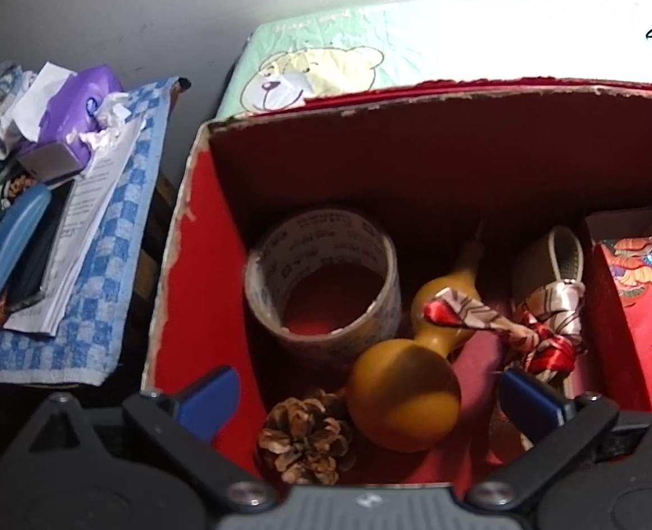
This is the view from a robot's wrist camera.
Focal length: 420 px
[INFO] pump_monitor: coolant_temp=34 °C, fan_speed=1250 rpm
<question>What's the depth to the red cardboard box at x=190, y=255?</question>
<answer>about 6.6 inches</answer>
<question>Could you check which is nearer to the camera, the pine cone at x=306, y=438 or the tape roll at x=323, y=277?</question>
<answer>the pine cone</answer>
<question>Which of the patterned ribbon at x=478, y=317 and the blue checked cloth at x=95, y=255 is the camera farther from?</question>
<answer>the blue checked cloth</answer>
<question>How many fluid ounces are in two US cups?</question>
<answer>16 US fluid ounces</answer>
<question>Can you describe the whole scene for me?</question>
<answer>An open red box holds a roll of tape, a pine cone, a yellow gourd and something tied with a patterned ribbon, with a smaller red box at the right. To the left, a blue checked cloth has papers, a purple tissue pack and other items on it. Behind the box is a pale green surface with a cartoon bear, and the dark gripper with blue tips reaches in from the bottom.</answer>
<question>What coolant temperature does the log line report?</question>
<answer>The log line reports a coolant temperature of 34 °C.</answer>
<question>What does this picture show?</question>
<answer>It shows a gripper in front of an open red box containing a roll of tape, a pine cone, a yellow gourd and a few other items.</answer>
